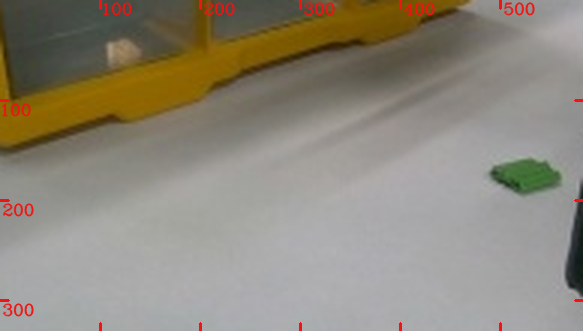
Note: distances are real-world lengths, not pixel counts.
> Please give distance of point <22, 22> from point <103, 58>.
1.9 inches
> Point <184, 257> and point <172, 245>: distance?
0.3 inches
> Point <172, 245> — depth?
10.3 inches
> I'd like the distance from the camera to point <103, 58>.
12.9 inches
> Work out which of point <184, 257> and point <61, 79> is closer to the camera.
point <184, 257>
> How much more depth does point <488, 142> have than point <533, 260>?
3.1 inches
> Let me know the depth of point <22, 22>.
11.4 inches
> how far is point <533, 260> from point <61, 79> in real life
9.0 inches
